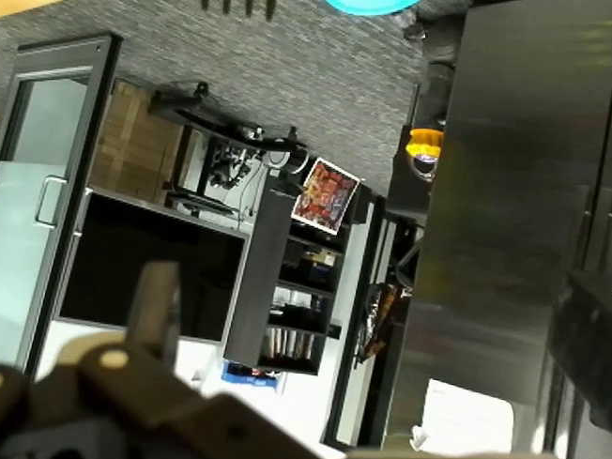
**depth of the spot at (283, 359)
Round it.**
4.7 m

**Of the two, the spot at (233, 138) and the spot at (149, 28), which is closest to the camera?**
The spot at (149, 28)

**Depth estimate for the spot at (601, 127), please. Round it.**
2.0 m

**Hey, which is nearer the camera, the spot at (221, 213) or the spot at (48, 215)?**
The spot at (48, 215)

